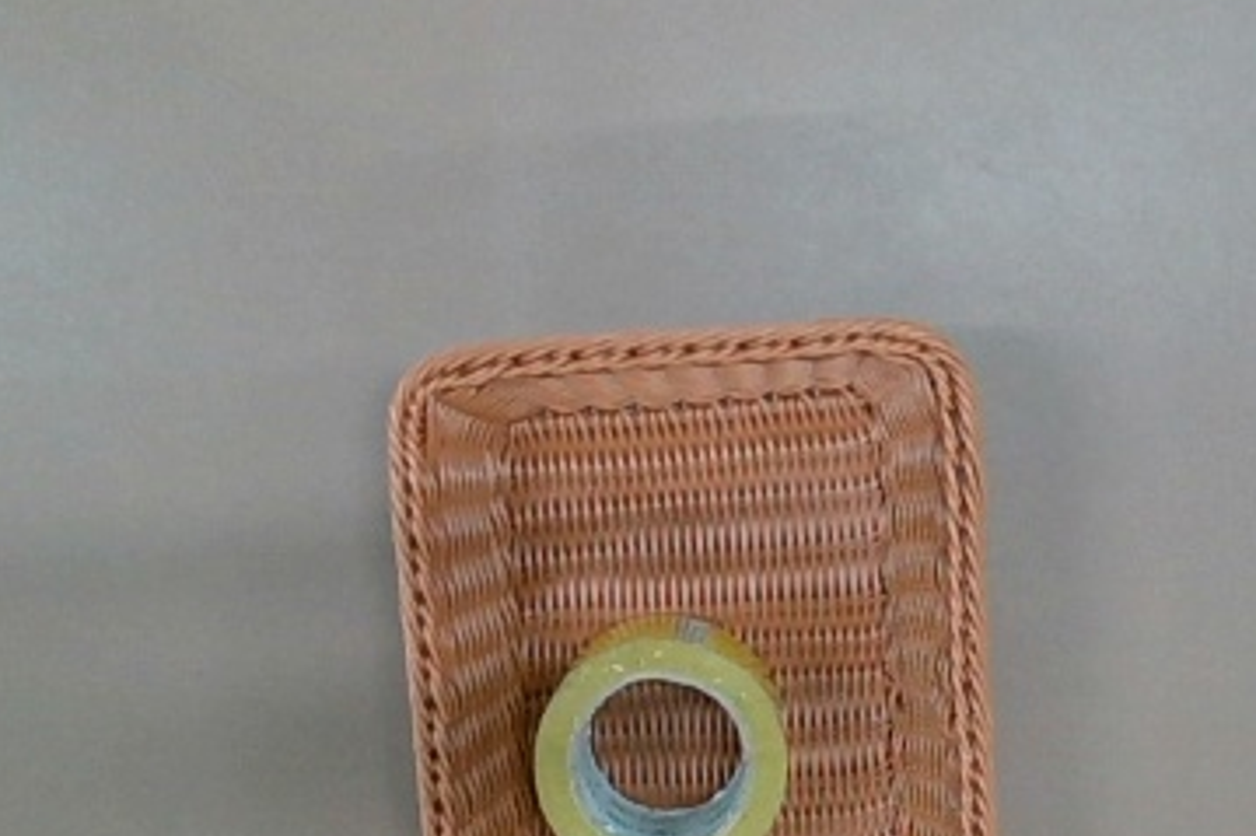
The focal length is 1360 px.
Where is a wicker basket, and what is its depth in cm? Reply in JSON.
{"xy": [774, 484], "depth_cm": 62.0}
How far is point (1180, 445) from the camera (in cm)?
62.4
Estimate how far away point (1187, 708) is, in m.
0.636
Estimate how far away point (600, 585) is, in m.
0.624
